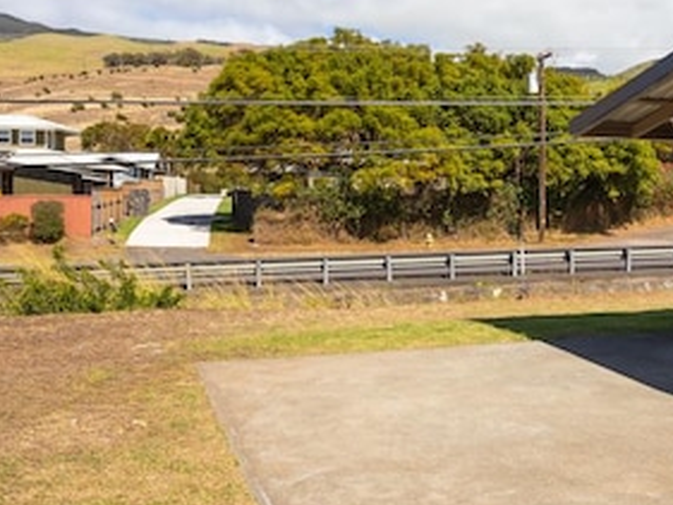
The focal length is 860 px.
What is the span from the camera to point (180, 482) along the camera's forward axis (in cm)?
568

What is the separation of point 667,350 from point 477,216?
25.3 metres

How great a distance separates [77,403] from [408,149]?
960 inches

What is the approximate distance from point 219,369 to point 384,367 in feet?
5.75

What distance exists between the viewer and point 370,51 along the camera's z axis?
3352cm

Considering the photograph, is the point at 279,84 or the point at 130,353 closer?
the point at 130,353

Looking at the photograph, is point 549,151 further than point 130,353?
Yes

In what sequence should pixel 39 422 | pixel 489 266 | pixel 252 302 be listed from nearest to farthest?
pixel 39 422, pixel 252 302, pixel 489 266

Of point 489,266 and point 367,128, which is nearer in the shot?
point 489,266

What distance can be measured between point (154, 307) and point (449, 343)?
612 cm

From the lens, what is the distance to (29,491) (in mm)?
5645

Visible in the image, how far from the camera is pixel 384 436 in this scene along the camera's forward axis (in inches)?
252

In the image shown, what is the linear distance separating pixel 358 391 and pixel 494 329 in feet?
12.8

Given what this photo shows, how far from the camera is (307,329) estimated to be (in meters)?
11.9

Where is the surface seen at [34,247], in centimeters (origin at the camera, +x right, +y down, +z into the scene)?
(-1040, -24, 3139)

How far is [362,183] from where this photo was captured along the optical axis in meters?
31.7

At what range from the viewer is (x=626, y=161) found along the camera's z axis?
115 ft

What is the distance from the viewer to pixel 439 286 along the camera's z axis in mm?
18910

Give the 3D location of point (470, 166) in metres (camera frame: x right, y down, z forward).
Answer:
(5.22, -3.35, 32.56)

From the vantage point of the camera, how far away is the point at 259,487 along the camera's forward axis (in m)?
5.50

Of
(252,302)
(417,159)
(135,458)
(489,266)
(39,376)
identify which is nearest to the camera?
(135,458)

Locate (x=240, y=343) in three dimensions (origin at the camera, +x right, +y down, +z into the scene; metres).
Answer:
(-1.14, 1.10, 10.81)

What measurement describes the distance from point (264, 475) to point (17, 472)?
1.67 meters
